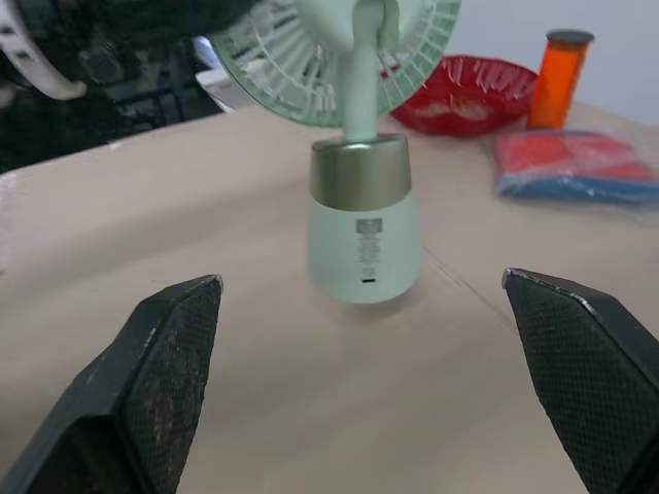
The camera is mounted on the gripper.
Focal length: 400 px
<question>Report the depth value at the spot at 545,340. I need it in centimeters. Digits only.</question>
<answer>8.2</answer>
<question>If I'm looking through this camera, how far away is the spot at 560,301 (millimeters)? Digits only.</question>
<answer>76</answer>
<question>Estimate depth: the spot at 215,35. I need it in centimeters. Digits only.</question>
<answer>20.2</answer>
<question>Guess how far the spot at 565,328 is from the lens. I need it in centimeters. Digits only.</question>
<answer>7.4</answer>
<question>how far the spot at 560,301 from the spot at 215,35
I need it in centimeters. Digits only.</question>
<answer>20.0</answer>
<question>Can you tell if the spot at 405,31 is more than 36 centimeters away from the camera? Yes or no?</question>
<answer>no</answer>
